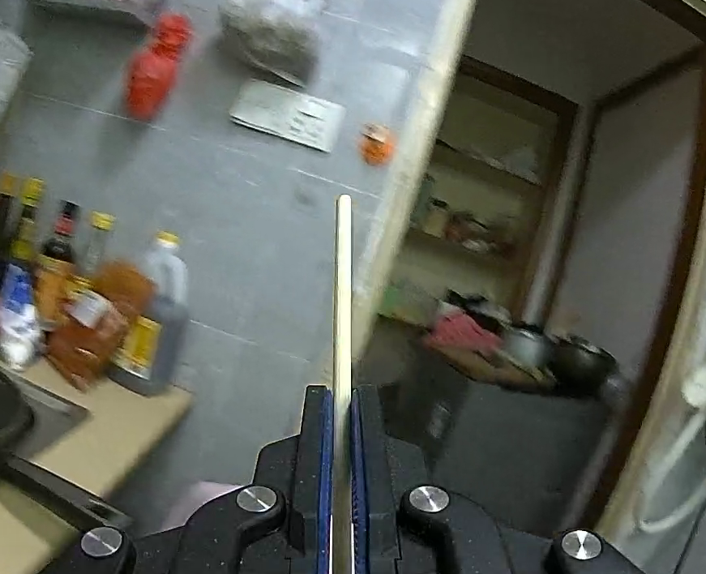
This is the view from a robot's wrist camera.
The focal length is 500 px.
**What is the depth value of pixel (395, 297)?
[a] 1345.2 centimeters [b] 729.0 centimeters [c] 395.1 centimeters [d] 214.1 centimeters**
[d]

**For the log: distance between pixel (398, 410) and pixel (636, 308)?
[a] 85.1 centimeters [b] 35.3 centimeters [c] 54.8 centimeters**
[a]

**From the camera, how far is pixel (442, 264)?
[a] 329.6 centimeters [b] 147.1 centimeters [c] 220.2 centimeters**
[c]

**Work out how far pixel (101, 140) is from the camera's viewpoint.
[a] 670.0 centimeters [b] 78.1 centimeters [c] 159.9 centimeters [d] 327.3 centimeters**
[b]

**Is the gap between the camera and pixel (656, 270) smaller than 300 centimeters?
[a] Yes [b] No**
[a]

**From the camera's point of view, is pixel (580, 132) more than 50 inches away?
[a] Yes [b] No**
[a]

